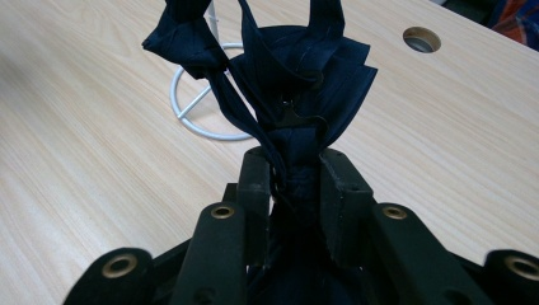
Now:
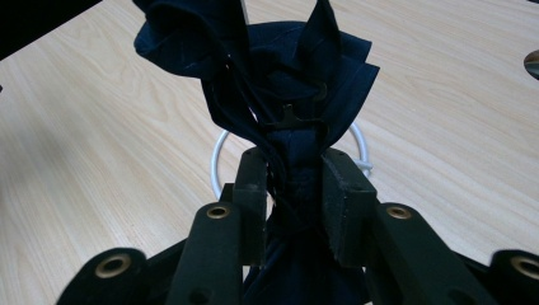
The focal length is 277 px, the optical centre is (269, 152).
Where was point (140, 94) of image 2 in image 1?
[103, 33]
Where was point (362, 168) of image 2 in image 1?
hidden
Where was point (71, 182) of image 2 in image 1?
[40, 101]
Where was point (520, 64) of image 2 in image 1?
[401, 35]
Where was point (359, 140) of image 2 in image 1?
hidden
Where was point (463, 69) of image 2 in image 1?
[364, 34]
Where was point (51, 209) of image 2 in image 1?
[21, 122]
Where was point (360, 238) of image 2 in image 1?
on the gripper
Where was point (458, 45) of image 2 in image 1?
[363, 17]
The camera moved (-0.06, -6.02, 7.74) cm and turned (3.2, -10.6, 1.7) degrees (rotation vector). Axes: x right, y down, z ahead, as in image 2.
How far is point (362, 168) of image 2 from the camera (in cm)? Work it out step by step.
In image 1: hidden, so can't triangulate
Estimated depth ≈ 22.4 cm
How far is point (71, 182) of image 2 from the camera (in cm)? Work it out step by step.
In image 1: (40, 101)
Lens distortion: small
With the camera's turn undone = (40, 101) rotated by (-3.2, 10.6, -1.7) degrees = (116, 127)
Shift in y = 127 − 182 = -55 px
Pixels from centre = 127 − 152 = -25 px
Depth = (focal length × move down − pixels from centre × move ahead) ÷ shift = (277 × (-6.02) − (-25) × 7.74) ÷ (-55) = (-1667.54 − (-193.5)) ÷ (-55) = -1474.04 ÷ (-55) = 26.8 cm
